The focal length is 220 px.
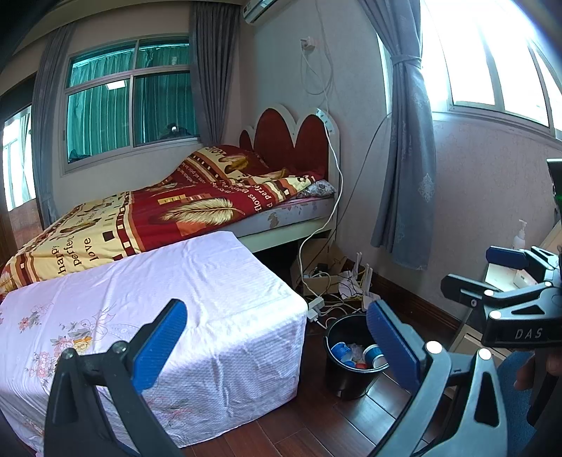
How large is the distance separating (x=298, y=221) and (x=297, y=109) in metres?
0.864

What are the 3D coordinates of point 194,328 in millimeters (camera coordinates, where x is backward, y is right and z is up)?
(-373, -158, -173)

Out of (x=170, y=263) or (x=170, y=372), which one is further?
(x=170, y=263)

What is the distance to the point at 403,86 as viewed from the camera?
0.569 metres

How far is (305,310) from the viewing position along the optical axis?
0.427 meters

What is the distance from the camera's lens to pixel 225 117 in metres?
2.031

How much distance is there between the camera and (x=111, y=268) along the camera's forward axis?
58.7 centimetres

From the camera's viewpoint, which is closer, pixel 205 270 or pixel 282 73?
pixel 205 270

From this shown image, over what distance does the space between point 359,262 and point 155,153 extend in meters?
2.072

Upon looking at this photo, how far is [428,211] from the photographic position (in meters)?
0.650

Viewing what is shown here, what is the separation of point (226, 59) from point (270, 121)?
1178mm

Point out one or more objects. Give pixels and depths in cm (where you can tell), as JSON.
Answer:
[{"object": "black bucket", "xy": [346, 381], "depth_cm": 50.5}, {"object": "pink floral cloth", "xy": [148, 316]}, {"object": "bed", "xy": [169, 211], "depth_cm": 81.8}]

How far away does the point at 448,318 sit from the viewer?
73.7 cm

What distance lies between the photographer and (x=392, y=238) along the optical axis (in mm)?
840

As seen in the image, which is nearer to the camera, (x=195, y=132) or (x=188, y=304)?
(x=188, y=304)

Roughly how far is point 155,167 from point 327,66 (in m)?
1.787

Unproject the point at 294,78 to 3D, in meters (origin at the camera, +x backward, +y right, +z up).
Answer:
(-1.258, 0.144, 1.188)

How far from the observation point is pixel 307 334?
2.853ft
